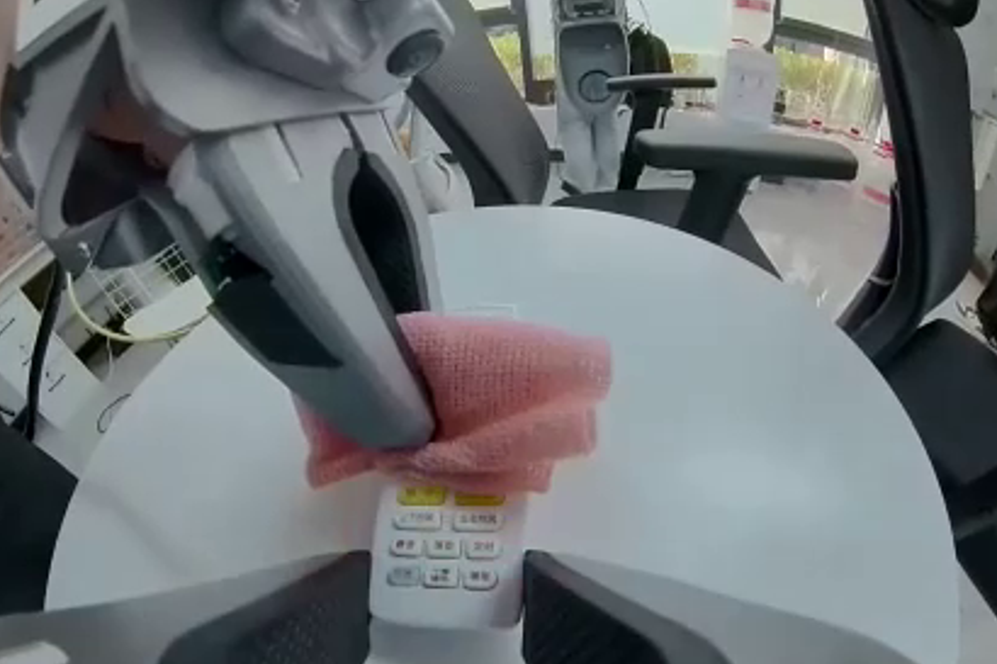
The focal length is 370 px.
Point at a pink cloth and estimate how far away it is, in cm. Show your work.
Pixel: (516, 390)
Endpoints: (450, 486), (458, 316)
Size in the image = sqrt((458 - 450)^2 + (486 - 316)^2) = 170 px
Real size ≈ 5.7 cm
Distance = focal length * real size / size in the image = 370 * 5.7 / 170 = 12.4 cm
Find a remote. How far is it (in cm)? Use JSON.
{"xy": [446, 550], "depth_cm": 9.8}
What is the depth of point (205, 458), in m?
0.19
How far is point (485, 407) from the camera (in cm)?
12.3
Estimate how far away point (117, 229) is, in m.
0.10
